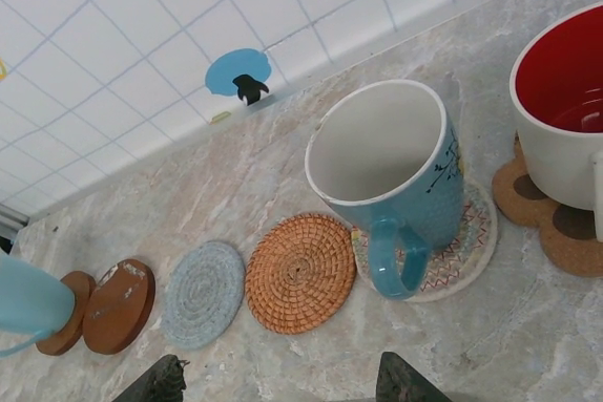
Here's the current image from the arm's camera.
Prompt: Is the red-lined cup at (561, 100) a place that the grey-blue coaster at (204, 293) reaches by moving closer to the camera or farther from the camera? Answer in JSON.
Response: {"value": "closer"}

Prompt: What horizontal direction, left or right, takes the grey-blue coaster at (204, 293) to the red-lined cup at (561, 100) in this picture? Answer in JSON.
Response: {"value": "right"}

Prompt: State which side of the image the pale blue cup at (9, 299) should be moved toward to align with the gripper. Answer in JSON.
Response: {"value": "right"}

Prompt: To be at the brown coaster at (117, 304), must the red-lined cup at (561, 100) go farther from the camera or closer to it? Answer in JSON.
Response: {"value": "farther"}

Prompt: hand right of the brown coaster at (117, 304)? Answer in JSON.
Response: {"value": true}

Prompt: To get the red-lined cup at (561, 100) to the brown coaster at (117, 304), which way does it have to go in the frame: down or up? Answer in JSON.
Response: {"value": "down"}

